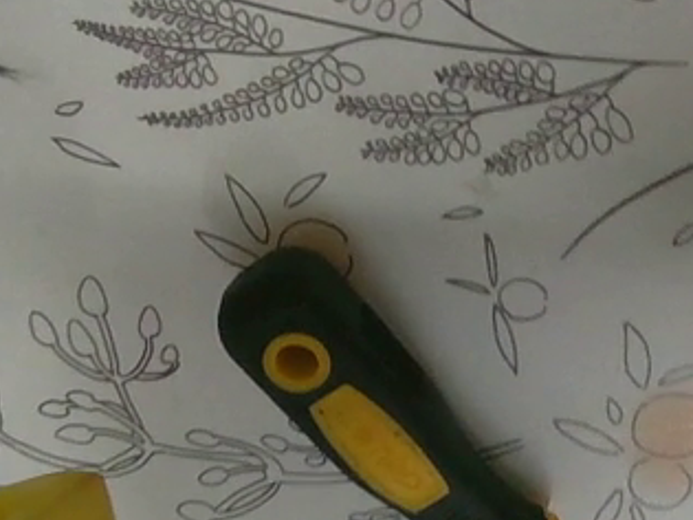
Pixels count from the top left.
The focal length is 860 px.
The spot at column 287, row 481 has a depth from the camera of 135 millimeters.
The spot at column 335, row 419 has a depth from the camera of 111 millimeters.
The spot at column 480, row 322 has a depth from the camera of 120 millimeters.
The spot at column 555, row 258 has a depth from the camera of 115 millimeters.
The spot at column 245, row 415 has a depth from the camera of 131 millimeters.
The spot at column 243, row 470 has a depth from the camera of 135 millimeters.
